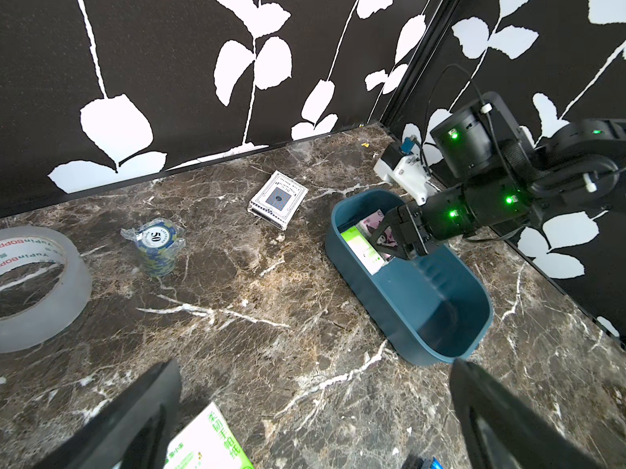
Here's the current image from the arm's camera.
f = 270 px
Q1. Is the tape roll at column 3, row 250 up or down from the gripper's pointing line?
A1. To aim directly at the tape roll at column 3, row 250, the end effector must shift, in its own frame, down.

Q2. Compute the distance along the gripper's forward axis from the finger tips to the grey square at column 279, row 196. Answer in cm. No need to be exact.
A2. About 34 centimeters.

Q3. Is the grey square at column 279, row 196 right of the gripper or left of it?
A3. Going by the photo, left.

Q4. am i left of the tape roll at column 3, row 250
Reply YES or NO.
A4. NO

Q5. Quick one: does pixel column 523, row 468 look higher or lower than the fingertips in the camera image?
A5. In the camera image, pixel column 523, row 468 appears lower than the fingertips.

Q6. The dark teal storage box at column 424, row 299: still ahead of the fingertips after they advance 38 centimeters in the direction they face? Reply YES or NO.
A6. NO

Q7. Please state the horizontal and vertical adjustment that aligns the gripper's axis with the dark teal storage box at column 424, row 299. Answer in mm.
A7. Move 168 millimeters to the right and 214 millimeters down.

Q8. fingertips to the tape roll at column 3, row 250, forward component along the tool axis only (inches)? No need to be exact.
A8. Close to 6 inches.

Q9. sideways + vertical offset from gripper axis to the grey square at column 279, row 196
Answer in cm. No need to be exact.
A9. The in-plane displacement from the gripper axis to the grey square at column 279, row 196 amounts to 6 centimeters to the left and 8 centimeters down.

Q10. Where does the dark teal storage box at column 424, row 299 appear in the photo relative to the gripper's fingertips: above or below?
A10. In the photo, the dark teal storage box at column 424, row 299 is above the gripper's fingertips.

